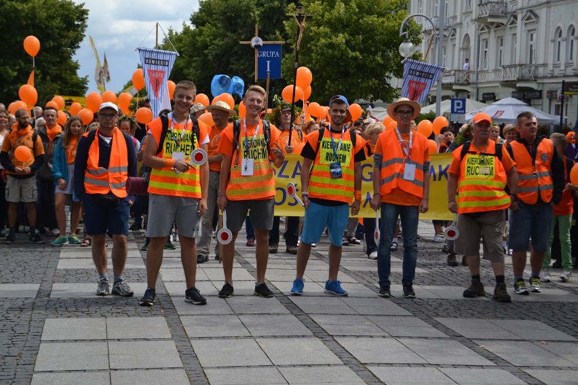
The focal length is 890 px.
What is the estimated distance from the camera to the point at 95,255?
8867mm

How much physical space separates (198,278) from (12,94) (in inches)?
2035

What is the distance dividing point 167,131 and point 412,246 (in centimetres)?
282

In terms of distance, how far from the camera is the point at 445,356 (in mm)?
6680

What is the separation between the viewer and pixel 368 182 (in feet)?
45.5

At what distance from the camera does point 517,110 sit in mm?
31281

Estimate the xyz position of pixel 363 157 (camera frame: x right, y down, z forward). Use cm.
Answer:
(78, -36, 930)

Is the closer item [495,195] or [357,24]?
[495,195]

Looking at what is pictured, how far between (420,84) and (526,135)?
7.00 m

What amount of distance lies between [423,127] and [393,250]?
501 centimetres

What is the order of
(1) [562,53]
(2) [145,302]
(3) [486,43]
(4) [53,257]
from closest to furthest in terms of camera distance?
(2) [145,302] → (4) [53,257] → (1) [562,53] → (3) [486,43]

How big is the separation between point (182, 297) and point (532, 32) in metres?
40.1

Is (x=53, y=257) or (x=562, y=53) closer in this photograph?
(x=53, y=257)

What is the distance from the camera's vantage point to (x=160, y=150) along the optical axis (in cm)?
830

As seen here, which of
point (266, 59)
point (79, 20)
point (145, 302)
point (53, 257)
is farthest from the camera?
point (79, 20)

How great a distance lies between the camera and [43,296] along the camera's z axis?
28.8 feet

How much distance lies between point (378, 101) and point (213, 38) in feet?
44.5

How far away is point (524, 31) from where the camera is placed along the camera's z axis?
151 ft

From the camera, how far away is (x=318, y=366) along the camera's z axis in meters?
6.25

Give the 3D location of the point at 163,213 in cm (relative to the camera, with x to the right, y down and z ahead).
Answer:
(-116, 20, 825)

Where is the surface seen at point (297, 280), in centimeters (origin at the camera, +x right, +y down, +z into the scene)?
(9, 90, 916)

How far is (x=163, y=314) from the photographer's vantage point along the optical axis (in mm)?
7914

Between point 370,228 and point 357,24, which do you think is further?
point 357,24
